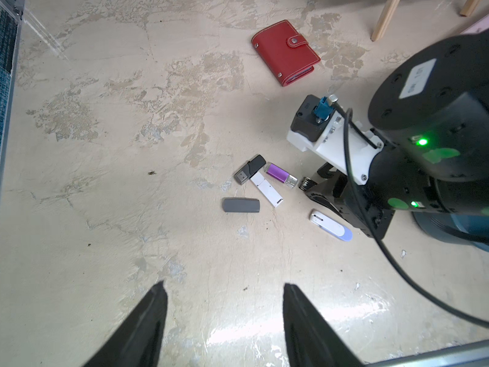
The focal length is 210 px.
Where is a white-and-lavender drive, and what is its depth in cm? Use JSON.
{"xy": [330, 224], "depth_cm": 29.5}
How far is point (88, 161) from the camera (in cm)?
33.6
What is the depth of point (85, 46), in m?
0.400
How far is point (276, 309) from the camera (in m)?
0.275
